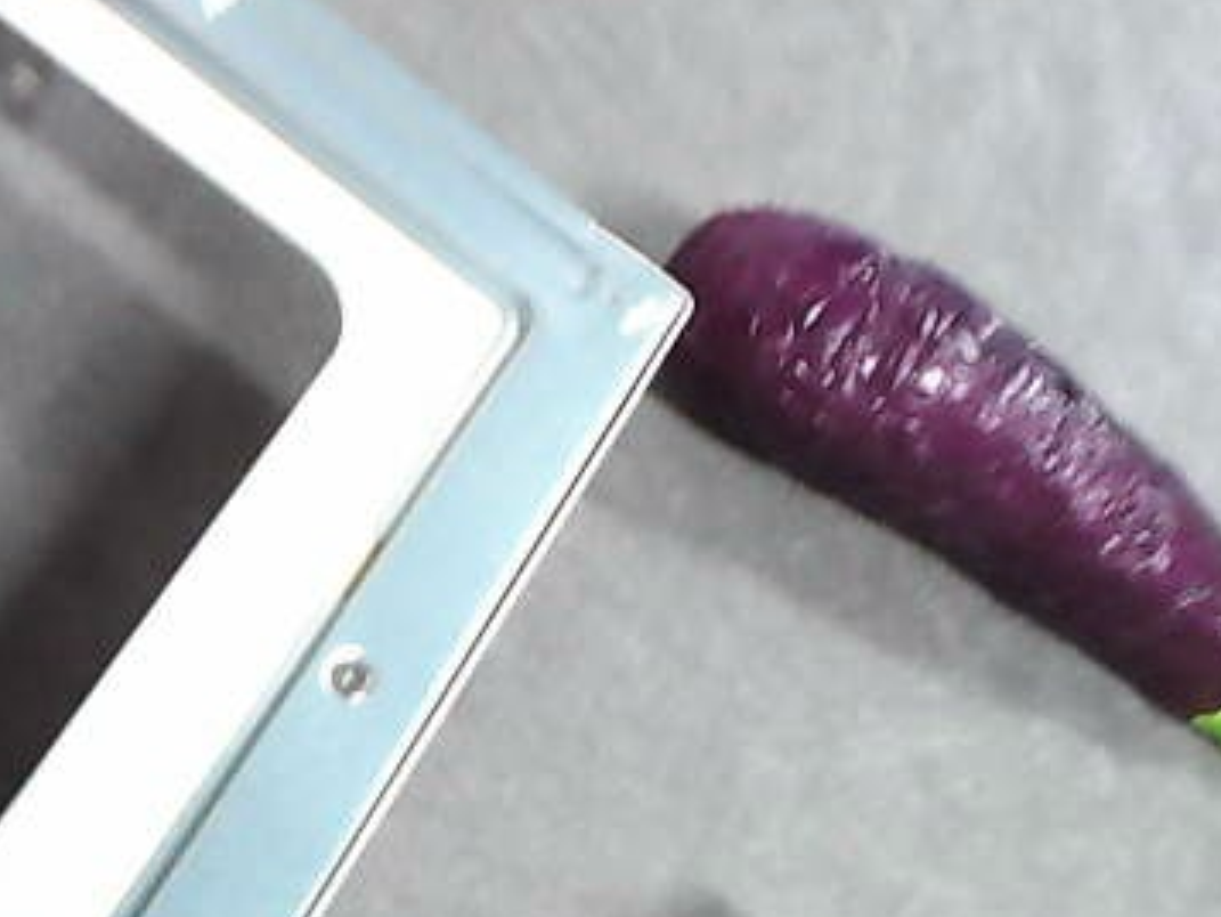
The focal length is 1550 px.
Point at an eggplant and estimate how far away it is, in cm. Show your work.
Position in the image: (976, 460)
Edge pixels: (953, 566), (1070, 377)
Size in pixels = sqrt((1070 - 953)^2 + (566 - 377)^2) = 222 px
True size ≈ 4.1 cm
Distance from the camera = focal length * true size / size in pixels = 1550 * 4.1 / 222 = 28.6 cm
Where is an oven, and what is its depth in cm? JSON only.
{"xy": [299, 798], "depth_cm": 20.7}
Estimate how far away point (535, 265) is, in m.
0.237
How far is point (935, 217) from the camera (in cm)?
33.6
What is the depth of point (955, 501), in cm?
29.1
